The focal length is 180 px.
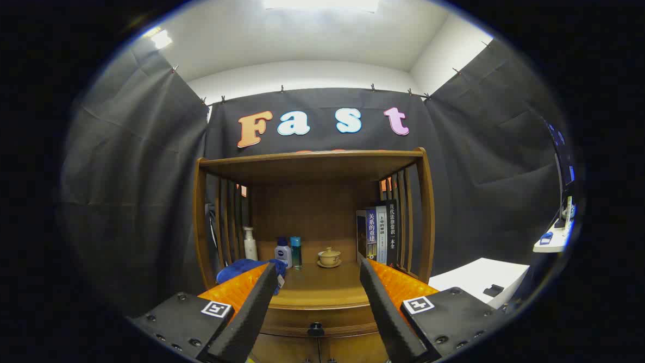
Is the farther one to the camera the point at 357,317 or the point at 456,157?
the point at 456,157

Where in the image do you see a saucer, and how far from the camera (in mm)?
(329, 265), 573 mm

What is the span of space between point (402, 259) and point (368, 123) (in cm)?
115.9

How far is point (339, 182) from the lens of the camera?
0.712 meters

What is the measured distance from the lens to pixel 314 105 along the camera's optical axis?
132.7cm

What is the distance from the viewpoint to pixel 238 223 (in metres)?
0.557

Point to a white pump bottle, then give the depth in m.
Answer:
(249,243), 0.566 m

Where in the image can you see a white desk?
(482,277)

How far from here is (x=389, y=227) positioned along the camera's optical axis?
0.514 m

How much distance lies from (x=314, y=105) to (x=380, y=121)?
547mm

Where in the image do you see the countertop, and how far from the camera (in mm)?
(321, 287), 416 mm

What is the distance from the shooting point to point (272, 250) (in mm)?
658

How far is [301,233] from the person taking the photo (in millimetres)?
678

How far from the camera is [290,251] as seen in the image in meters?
0.589

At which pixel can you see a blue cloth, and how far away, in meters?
(243, 267), 0.421 meters

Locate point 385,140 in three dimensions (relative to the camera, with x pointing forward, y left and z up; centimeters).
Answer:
(125.8, -47.6, 36.1)

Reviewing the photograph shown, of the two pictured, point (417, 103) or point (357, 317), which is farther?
point (417, 103)

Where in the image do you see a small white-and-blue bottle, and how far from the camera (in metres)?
(283, 252), 0.580 metres

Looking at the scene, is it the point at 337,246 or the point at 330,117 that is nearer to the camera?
the point at 337,246

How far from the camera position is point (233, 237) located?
0.509m

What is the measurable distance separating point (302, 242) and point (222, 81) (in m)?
2.291

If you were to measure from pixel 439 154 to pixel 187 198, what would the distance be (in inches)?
75.88

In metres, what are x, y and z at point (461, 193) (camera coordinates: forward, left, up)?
(1.060, -1.074, -0.081)
